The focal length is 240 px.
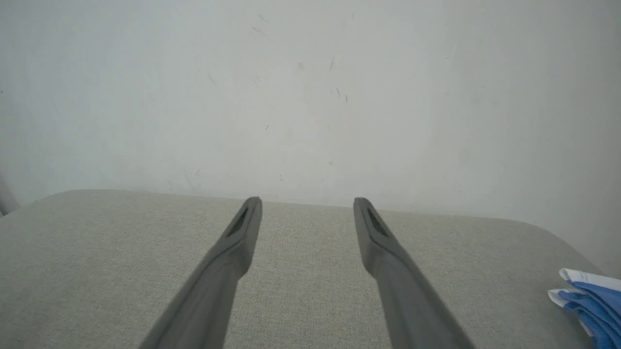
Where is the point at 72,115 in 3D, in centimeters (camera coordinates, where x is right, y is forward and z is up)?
(-64.0, 60.9, 20.4)

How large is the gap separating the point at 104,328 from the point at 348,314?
0.810 feet

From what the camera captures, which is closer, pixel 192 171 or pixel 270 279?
pixel 270 279

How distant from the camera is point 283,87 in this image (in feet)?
1.67

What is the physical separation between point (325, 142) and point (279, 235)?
10.73 inches

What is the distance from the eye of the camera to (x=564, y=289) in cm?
28.7

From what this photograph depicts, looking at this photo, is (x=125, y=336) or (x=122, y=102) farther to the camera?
(x=122, y=102)

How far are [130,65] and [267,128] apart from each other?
0.34m

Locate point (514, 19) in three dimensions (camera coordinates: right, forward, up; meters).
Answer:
(0.362, 0.403, 0.309)

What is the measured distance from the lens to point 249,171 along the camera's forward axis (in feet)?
2.02

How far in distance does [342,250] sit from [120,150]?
0.67m

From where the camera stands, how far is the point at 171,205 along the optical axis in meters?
0.46

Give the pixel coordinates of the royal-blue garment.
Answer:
[594, 305]

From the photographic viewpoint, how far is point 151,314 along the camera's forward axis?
0.791 ft

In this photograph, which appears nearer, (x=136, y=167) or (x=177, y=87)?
(x=177, y=87)

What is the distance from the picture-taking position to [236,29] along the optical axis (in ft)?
1.54

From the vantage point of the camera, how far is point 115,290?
266mm

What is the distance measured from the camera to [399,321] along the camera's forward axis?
0.06 metres
